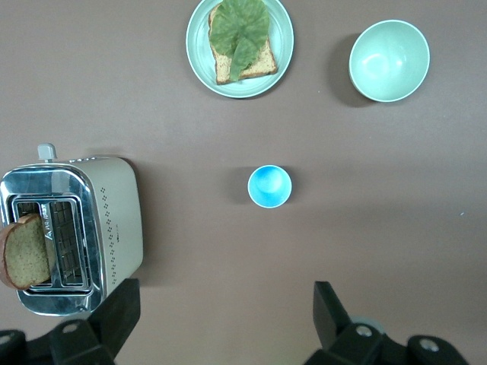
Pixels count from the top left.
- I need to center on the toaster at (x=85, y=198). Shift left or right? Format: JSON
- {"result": "left"}
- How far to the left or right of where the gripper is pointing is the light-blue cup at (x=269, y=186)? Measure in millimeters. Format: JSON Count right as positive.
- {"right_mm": 58}
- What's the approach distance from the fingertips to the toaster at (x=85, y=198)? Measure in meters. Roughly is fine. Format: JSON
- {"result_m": 0.28}
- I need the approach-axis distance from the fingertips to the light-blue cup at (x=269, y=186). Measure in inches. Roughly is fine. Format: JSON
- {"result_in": 17}
